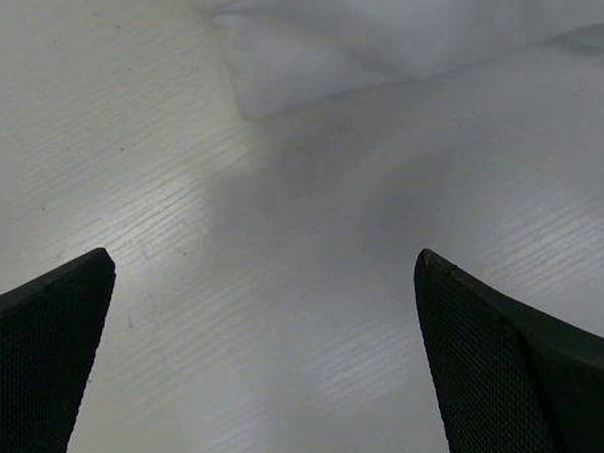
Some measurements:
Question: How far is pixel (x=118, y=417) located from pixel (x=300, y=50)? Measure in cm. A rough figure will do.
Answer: 23 centimeters.

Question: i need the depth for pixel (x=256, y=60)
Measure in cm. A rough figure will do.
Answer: 27 centimeters.

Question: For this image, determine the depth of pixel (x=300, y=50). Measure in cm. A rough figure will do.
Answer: 27 centimeters.

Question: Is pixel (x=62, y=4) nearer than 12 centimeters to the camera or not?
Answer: Nope.

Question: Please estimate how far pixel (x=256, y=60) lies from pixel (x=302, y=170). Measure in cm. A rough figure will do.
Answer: 6 centimeters.

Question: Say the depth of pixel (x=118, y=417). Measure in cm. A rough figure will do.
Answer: 30 centimeters.

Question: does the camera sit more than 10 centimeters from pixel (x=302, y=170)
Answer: Yep.

